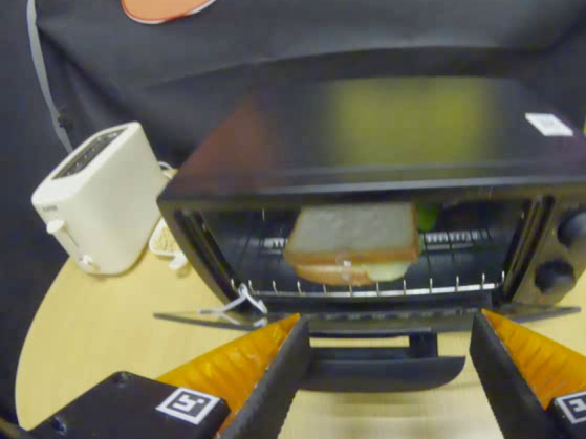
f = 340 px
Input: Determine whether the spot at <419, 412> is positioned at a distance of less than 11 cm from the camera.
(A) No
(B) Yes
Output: A
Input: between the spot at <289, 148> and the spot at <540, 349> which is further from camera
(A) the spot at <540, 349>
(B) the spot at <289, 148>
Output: B
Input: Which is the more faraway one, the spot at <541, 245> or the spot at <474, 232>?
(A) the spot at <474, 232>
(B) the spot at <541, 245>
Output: A
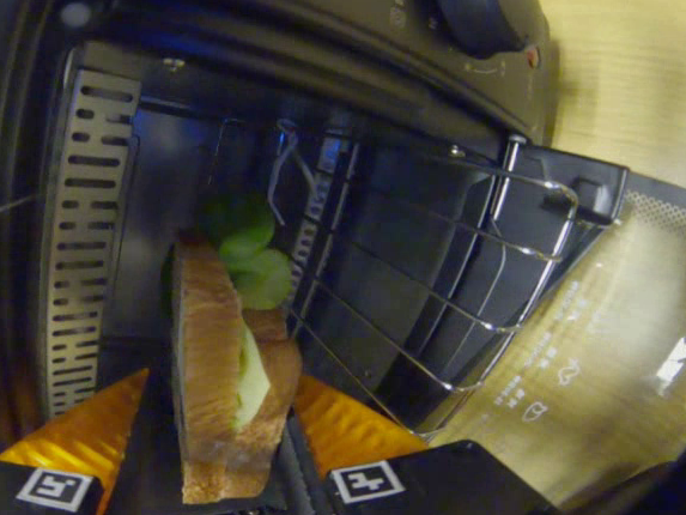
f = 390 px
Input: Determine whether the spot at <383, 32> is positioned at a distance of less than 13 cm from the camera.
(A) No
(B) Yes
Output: B
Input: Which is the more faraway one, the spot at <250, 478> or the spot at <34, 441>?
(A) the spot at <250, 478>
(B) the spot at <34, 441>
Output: A
